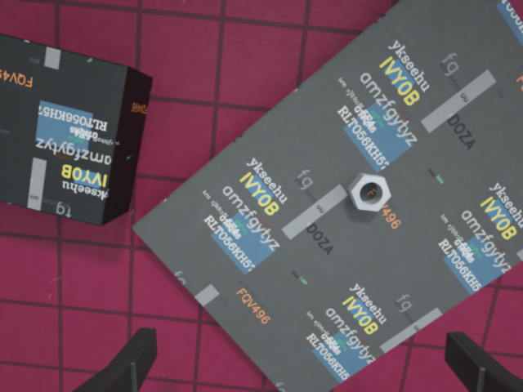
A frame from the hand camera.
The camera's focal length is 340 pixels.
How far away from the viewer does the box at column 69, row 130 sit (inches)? approx. 5.7 inches
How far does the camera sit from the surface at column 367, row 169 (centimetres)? approx. 16.2 centimetres
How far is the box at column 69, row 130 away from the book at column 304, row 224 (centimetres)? approx. 11.5 centimetres
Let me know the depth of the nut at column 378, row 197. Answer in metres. approx. 0.160 metres
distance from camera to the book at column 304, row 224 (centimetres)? approx. 16.8 centimetres
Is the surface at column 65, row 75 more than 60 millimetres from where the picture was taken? yes
